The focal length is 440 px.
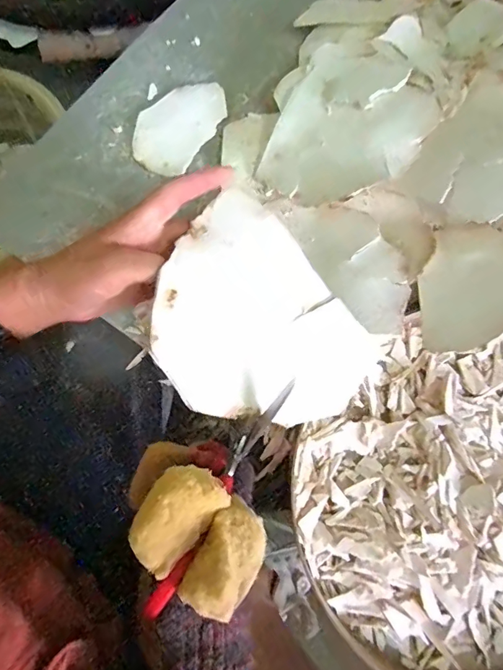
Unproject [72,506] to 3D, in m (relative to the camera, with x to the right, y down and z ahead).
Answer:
(-0.168, 0.160, 0.409)

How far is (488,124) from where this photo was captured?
0.38 metres

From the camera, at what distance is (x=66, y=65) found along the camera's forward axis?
2.993 ft

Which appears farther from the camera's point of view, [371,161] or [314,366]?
[371,161]

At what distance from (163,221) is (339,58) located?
0.26 m

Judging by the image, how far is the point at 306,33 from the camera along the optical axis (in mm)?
487

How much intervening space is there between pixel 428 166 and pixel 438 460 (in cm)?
25.8

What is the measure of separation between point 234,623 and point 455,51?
1.681 feet

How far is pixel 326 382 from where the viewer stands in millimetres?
320

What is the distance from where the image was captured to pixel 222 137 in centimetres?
46.2

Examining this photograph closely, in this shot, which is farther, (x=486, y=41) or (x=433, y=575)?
(x=486, y=41)

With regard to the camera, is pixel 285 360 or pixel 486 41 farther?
pixel 486 41

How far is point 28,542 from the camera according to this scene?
0.32 m

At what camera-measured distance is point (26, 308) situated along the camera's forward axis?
0.989ft

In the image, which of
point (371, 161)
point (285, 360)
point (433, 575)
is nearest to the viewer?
point (285, 360)

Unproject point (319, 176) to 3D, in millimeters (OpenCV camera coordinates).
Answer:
(64, -147, 405)

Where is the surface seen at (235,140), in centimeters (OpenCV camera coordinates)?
(-1.6, -20.3, 45.6)

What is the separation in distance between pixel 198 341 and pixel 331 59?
0.32m

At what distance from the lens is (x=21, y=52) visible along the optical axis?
34.62 inches

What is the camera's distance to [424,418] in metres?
0.37

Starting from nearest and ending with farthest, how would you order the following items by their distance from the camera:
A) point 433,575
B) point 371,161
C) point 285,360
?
point 285,360 → point 433,575 → point 371,161

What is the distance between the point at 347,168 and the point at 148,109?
0.759ft

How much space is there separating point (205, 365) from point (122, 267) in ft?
0.29
